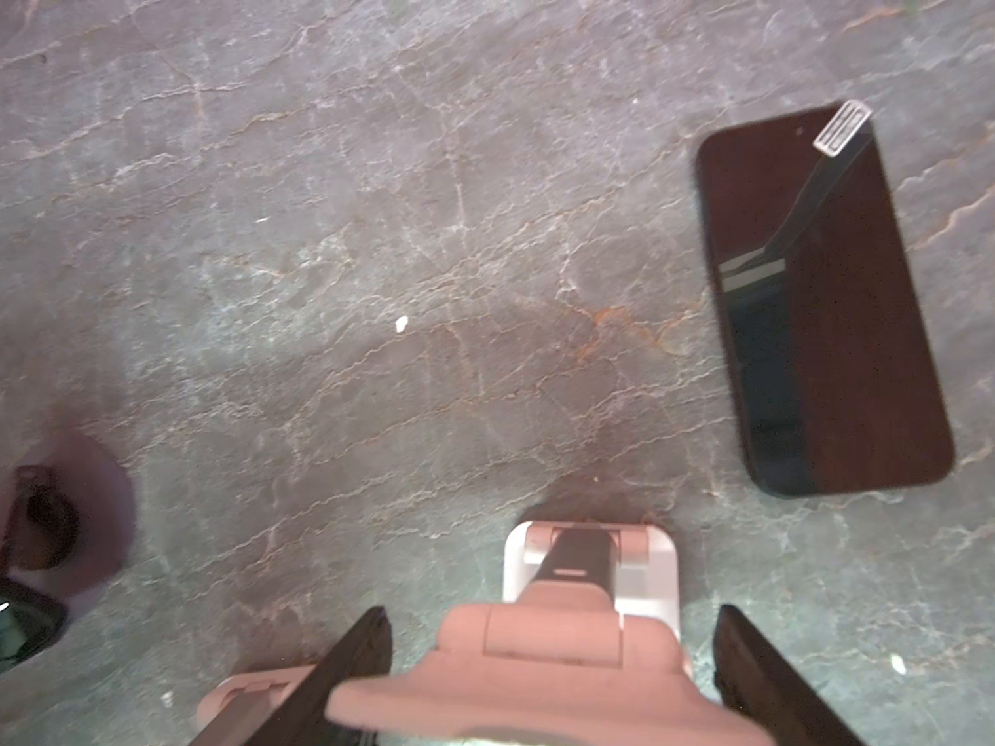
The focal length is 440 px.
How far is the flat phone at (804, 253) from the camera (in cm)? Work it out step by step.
Real size ≈ 14.9 cm
Edge pixels: (774, 117), (857, 492)
Size in pixels = √((857 - 774)² + (492 - 117)²) = 384 px
Distance from the camera = focal length × real size / size in pixels = 440 × 14.9 / 384 = 17.1 cm
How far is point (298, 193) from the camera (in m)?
0.23
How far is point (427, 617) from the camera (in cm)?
18.2
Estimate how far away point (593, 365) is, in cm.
19.2
